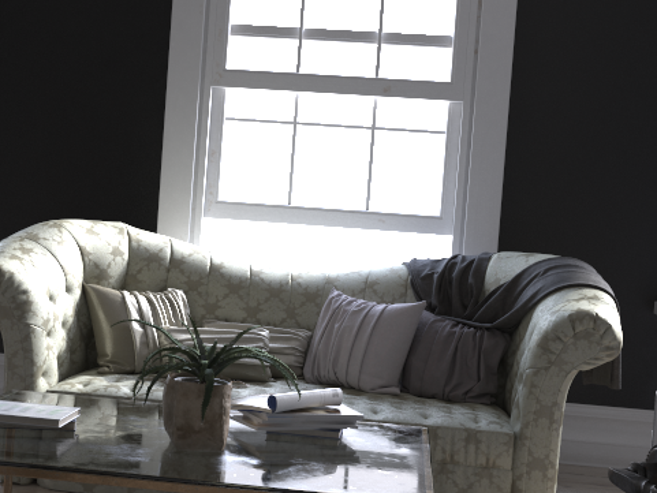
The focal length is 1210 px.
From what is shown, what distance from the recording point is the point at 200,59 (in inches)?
258

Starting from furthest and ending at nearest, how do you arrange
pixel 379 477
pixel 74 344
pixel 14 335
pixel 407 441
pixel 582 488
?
pixel 582 488 → pixel 74 344 → pixel 14 335 → pixel 407 441 → pixel 379 477

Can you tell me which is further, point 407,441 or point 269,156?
point 269,156

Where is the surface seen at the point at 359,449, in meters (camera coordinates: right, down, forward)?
(0.09, 0.60, 3.60)

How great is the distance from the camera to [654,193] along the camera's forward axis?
21.5 feet

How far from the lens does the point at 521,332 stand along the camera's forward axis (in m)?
5.47

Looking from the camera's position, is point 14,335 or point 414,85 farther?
point 414,85

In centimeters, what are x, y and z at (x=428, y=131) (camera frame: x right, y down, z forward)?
(54, -62, 659)

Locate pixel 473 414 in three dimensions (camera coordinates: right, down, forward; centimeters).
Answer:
(61, 71, 517)

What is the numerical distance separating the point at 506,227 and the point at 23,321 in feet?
9.01

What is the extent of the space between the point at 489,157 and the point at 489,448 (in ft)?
6.52

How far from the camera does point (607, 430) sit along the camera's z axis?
6.58 m

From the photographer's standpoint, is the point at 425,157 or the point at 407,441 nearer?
the point at 407,441

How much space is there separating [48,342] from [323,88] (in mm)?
2168

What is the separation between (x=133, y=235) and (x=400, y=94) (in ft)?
5.36

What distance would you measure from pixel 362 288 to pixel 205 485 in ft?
9.98

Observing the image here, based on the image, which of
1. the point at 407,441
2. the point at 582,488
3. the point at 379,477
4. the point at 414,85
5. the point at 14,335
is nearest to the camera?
the point at 379,477

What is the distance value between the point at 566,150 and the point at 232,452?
3690 mm

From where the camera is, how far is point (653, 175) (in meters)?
6.55

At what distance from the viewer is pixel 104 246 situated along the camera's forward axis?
5864 mm

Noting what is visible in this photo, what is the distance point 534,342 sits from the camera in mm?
5023

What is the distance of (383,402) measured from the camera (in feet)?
17.7

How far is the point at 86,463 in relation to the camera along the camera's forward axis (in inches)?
123
